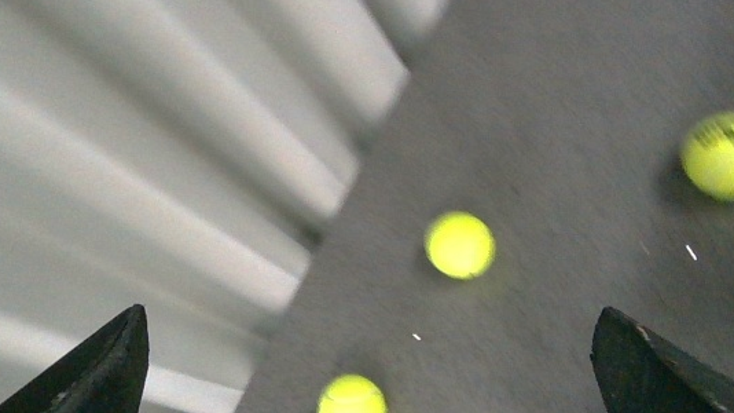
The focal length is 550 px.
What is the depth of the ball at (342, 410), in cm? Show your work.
True size ≈ 6.8 cm
Edges: (318, 410), (386, 410)
Size in pixels = 386 - 318 = 68 px
Distance = focal length · true size / size in pixels = 550 · 6.8 / 68 = 55.0 cm
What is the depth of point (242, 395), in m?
0.684
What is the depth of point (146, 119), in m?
0.553
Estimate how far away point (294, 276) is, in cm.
70.8
